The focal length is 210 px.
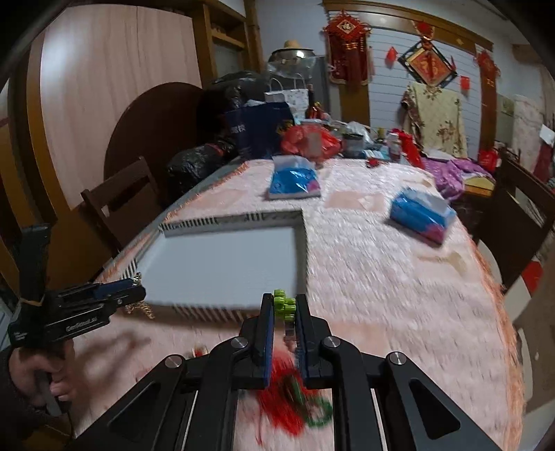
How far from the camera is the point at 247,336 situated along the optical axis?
0.271 feet

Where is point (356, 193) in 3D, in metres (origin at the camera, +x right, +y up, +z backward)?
(0.202, 0.138, -0.520)

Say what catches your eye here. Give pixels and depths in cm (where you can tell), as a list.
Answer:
- gold band [142,309]
- tray [225,263]: 36.3 cm
- beaded bracelet [283,304]
- pink fuzzy tablecloth [381,295]: 27.0 cm

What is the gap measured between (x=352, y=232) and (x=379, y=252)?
0.07m

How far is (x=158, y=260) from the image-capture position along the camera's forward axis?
397mm

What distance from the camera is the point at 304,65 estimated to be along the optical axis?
4.479 feet

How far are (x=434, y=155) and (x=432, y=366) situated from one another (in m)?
2.57

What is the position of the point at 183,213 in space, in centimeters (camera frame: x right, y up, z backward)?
(-26.9, 9.3, -55.6)

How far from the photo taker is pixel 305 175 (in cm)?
52.0

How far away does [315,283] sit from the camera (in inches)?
12.02

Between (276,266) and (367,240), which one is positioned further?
(367,240)

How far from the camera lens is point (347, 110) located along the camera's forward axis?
215.1cm

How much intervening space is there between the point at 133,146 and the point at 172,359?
1.21m

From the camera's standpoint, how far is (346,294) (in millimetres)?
282

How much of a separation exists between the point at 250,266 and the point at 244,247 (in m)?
0.06

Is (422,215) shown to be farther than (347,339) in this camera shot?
Yes

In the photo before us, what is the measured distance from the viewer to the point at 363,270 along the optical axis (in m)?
0.31

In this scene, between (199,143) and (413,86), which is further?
(413,86)
